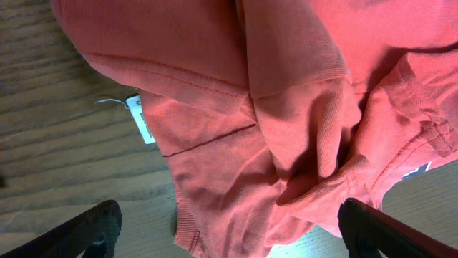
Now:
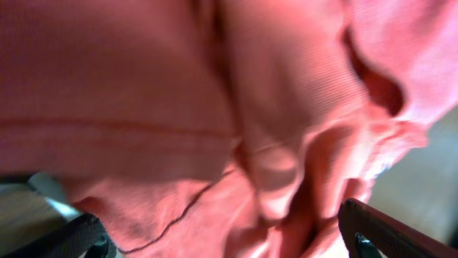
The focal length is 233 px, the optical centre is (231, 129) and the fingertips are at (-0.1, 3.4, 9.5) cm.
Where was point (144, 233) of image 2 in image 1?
[180, 144]
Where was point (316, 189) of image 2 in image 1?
[316, 151]
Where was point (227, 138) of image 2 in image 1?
[240, 88]
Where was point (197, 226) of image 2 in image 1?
[218, 154]
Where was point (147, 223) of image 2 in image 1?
[183, 139]
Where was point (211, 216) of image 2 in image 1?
[231, 152]
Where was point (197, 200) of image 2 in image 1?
[221, 137]
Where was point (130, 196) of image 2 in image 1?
[176, 120]
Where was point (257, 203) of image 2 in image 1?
[271, 156]
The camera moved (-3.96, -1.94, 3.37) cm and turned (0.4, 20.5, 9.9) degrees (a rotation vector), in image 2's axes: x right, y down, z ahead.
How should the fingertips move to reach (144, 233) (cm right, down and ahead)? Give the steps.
Match in image 1: (180, 144)
Lens distortion: small
Corrected for the turn = (180, 144) rotated by (-0.4, -20.5, -9.9) degrees = (85, 166)
Parallax in y = 166 - 233 = -67 px
Pixels from centre = 166 - 129 = 37 px
Depth = (focal length * move down - pixels from centre * move ahead) / parallax = (233 * (-1.94) - 37 * 3.37) / (-67) = (-452.02 - 124.69) / (-67) = -576.71 / (-67) = 8.6 cm
Right of the camera = (x - centre x) * depth / focal length = (144 - 231) * 8.6 / 233 = -3.2 cm
Down from the camera = (y - centre y) * depth / focal length = (233 - 129) * 8.6 / 233 = 3.8 cm
From the fingertips = (right, down, depth) - fingertips = (-3.2, 3.8, 8.6) - (-0.1, 3.4, 9.5) = (-3.1, 0.4, -0.9) cm
Between the fingers? maybe
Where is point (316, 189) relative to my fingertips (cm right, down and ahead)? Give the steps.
Match in image 1: (316, 151)
Lens distortion: small
Corrected for the turn = (316, 151) rotated by (-0.4, -20.5, -9.9) degrees = (232, 144)
Parallax in x = 232 - 316 = -84 px
Pixels from centre = 232 - 231 = 1 px
Depth = (focal length * move right - pixels from centre * move ahead) / parallax = (233 * (-3.96) - 1 * 3.37) / (-84) = (-922.68 - 3.37) / (-84) = -926.05 / (-84) = 11.0 cm
Right of the camera = (x - centre x) * depth / focal length = (316 - 231) * 11.0 / 233 = 4.0 cm
Down from the camera = (y - centre y) * depth / focal length = (189 - 129) * 11.0 / 233 = 2.8 cm
From the fingertips = (right, down, depth) - fingertips = (4.0, 2.8, 11.0) - (-0.1, 3.4, 9.5) = (4.1, -0.6, 1.5) cm
Between the fingers? no
